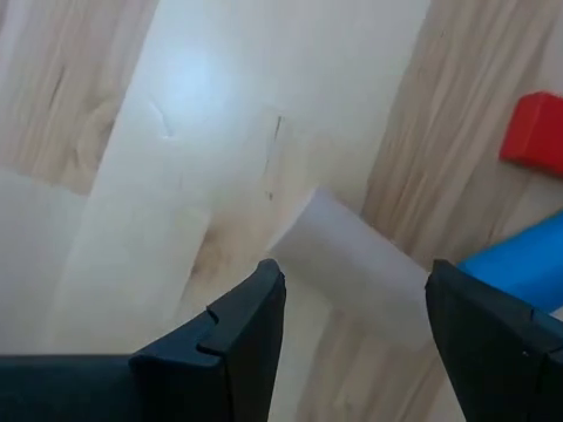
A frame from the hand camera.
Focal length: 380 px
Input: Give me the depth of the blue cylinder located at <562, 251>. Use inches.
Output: approximately 4.7 inches
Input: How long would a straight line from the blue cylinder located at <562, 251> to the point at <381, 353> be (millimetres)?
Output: approximately 77 millimetres
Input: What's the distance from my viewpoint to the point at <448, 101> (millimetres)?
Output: approximately 137 millimetres
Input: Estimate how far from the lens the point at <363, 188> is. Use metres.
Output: approximately 0.142 metres
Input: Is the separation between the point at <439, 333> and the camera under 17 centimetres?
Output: yes
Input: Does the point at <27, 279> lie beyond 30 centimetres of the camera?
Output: no
